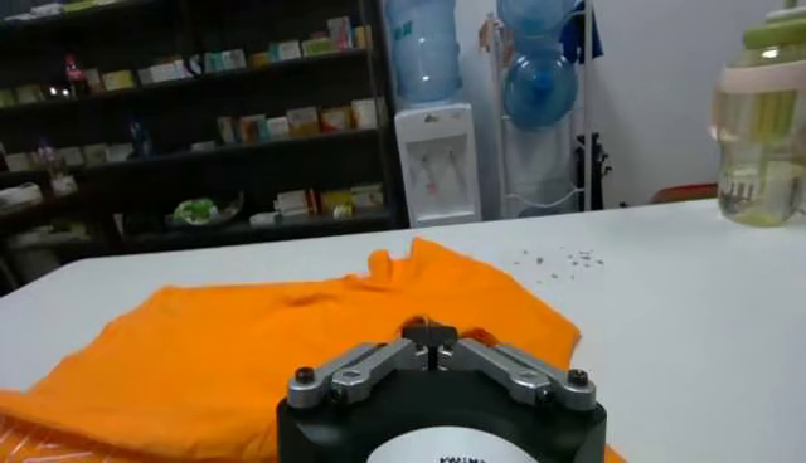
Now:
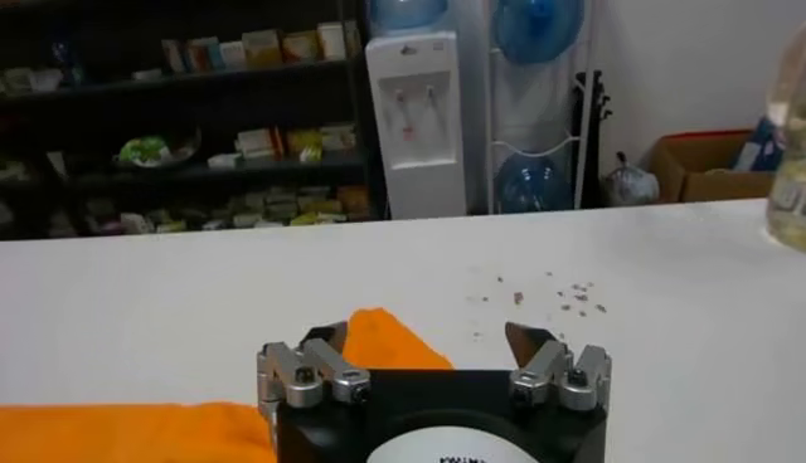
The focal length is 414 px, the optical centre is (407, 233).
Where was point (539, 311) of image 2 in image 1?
[557, 266]
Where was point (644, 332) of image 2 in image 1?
[630, 273]
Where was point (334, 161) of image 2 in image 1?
[363, 216]
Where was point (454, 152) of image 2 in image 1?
[472, 205]
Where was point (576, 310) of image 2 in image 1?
[582, 264]
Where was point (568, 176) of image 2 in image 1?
hidden
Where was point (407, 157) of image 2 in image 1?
[431, 210]
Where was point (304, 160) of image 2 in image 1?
[336, 216]
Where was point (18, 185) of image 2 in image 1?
[79, 245]
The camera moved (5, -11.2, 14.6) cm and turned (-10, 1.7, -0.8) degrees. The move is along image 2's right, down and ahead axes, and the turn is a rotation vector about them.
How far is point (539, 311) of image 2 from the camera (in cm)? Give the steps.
Match in image 1: (557, 266)
Lens distortion: small
Corrected for the turn = (557, 266) rotated by (10, -1.7, 0.8) degrees = (543, 196)
Disparity in y = 196 - 311 = -115 px
Pixels from centre = 196 - 233 = -37 px
Depth = (focal length * move down - pixels from centre * move ahead) / disparity = (414 * (-11.2) - (-37) * 14.6) / (-115) = (-4636.8 - (-540.2)) / (-115) = -4096.6 / (-115) = 35.6 cm
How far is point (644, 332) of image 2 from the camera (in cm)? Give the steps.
Match in image 1: (630, 273)
Lens distortion: small
Corrected for the turn = (630, 273) rotated by (10, -1.7, 0.8) degrees = (614, 203)
Disparity in y = 203 - 332 = -129 px
Pixels from centre = 203 - 233 = -30 px
Depth = (focal length * move down - pixels from centre * move ahead) / disparity = (414 * (-11.2) - (-30) * 14.6) / (-129) = (-4636.8 - (-438)) / (-129) = -4198.8 / (-129) = 32.5 cm
